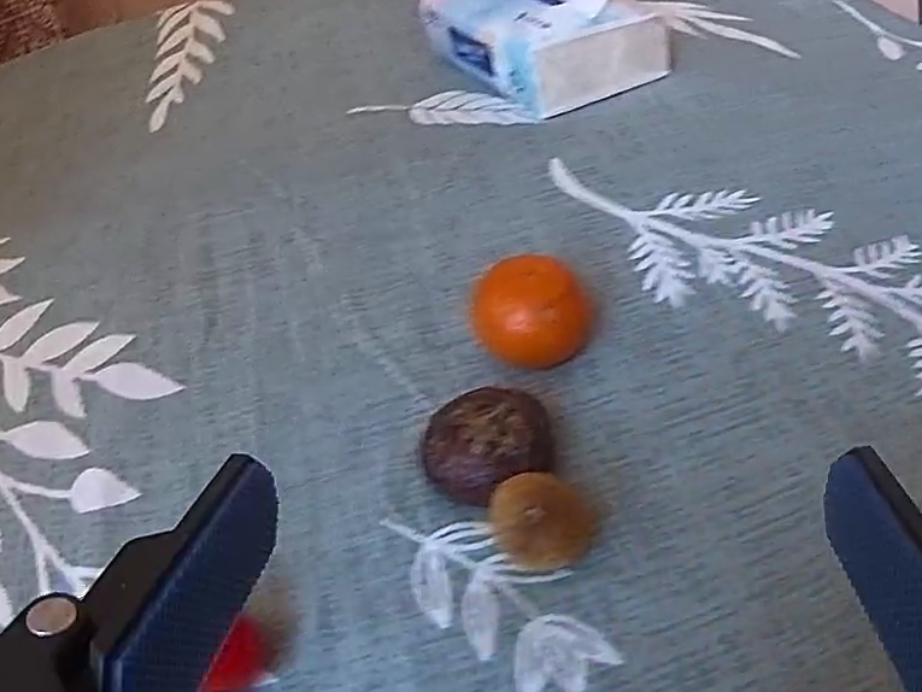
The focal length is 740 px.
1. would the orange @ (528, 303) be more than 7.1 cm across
No.
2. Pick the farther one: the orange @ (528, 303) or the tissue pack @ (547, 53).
The tissue pack.
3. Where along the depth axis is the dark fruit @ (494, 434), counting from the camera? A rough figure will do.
About 0.21 m.
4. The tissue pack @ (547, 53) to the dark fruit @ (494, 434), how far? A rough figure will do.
About 0.22 m.
